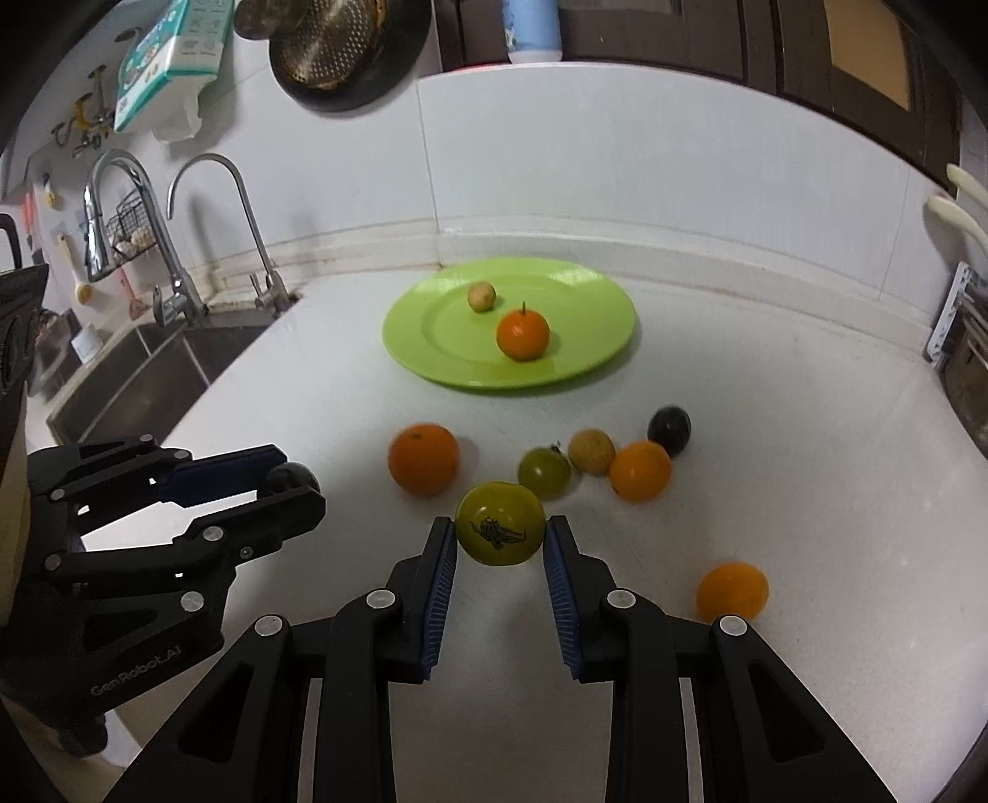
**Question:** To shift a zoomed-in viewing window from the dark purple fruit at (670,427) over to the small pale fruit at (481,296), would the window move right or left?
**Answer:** left

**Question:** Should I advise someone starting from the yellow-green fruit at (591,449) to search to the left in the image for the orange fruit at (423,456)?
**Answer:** yes

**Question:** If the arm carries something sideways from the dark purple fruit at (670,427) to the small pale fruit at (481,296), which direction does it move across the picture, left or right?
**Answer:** left

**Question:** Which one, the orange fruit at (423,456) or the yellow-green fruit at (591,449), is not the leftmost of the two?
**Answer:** the yellow-green fruit

